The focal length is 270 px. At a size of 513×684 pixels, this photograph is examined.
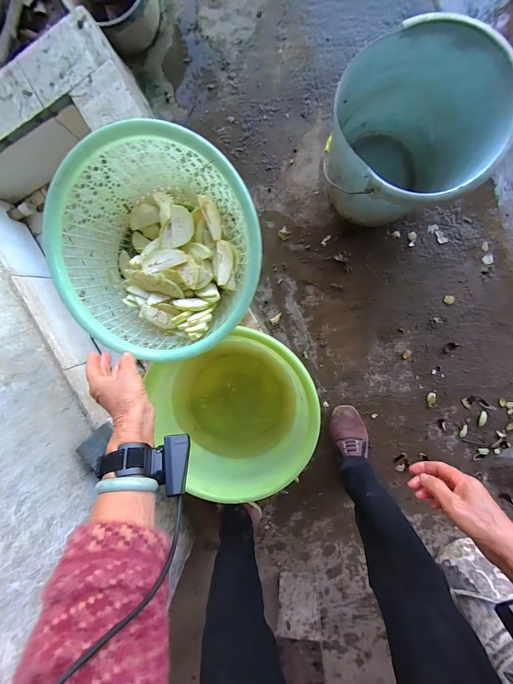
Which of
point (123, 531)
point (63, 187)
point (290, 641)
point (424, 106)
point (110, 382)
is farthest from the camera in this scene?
point (290, 641)

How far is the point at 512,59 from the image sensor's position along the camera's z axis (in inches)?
17.18

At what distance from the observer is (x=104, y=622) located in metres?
0.215

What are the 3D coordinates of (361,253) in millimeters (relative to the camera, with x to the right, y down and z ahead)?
(296, -251, 768)

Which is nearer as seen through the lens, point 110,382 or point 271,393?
point 110,382

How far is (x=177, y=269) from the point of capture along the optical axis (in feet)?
1.515

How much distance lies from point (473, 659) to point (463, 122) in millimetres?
877

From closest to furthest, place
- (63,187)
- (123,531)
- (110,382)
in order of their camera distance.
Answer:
(123,531) → (110,382) → (63,187)

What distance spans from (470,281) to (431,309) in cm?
12.1

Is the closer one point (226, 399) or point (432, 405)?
point (226, 399)

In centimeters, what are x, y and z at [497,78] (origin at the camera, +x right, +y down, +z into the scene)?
(40.9, -44.7, 46.1)

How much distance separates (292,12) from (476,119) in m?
0.564

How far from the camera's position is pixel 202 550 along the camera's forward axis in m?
0.914

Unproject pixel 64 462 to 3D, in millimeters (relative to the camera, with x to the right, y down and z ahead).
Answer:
(-438, 275, 622)

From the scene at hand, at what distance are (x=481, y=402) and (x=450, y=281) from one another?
357mm

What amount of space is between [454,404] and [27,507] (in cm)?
105.5

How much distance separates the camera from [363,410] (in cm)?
81.3

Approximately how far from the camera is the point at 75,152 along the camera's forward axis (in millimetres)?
384

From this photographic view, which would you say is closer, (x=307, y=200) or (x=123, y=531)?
(x=123, y=531)

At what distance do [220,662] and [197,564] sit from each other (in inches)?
21.39

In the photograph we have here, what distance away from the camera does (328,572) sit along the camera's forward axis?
892mm

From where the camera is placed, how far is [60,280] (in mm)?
438

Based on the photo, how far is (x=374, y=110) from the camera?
0.631 meters
